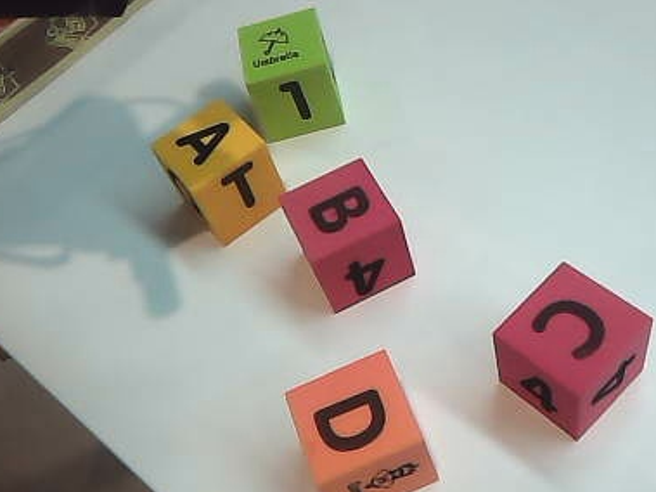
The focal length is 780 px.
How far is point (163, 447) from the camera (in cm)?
41.6
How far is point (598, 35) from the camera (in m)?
0.51
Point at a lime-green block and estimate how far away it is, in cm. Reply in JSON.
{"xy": [284, 58], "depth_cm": 47.3}
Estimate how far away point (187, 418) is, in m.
0.42
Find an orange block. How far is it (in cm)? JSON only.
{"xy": [359, 430], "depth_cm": 34.5}
